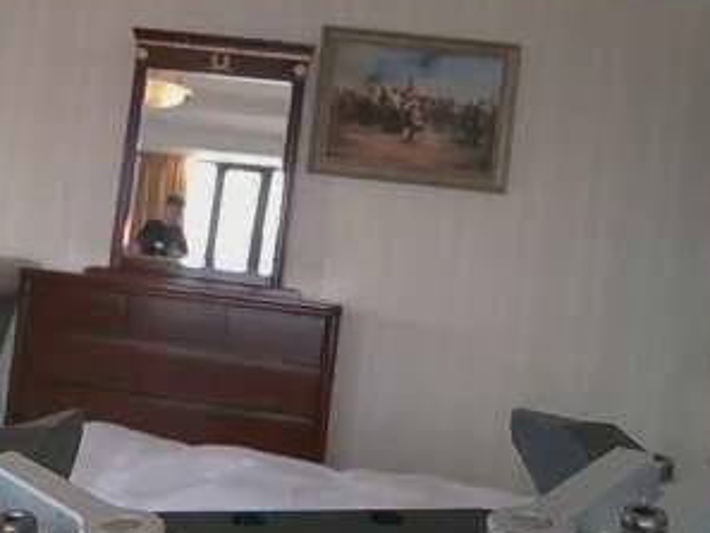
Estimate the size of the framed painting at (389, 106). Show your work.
True size: about 77.2 cm
Edge pixels: (317, 100), (512, 118)
Size in the image = sqrt((512 - 317)^2 + (118 - 100)^2) = 196 px
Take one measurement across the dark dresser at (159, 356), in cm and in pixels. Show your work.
True size: about 110.5 cm
Edge pixels: (17, 339), (330, 378)
Size in the image = sqrt((330 - 17)^2 + (378 - 339)^2) = 315 px
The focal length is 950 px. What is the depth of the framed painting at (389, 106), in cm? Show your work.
Distance = focal length * true size / size in the image = 950 * 77.2 / 196 = 374.2 cm
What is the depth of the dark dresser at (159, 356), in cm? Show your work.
Distance = focal length * true size / size in the image = 950 * 110.5 / 315 = 333.3 cm
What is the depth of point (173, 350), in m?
3.291
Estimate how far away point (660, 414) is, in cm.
360.6
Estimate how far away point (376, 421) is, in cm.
367.2
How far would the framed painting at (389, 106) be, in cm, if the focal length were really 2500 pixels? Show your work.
Distance = focal length * true size / size in the image = 2500 * 77.2 / 196 = 984.7 cm
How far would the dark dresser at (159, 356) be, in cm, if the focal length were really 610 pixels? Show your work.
Distance = focal length * true size / size in the image = 610 * 110.5 / 315 = 214.0 cm
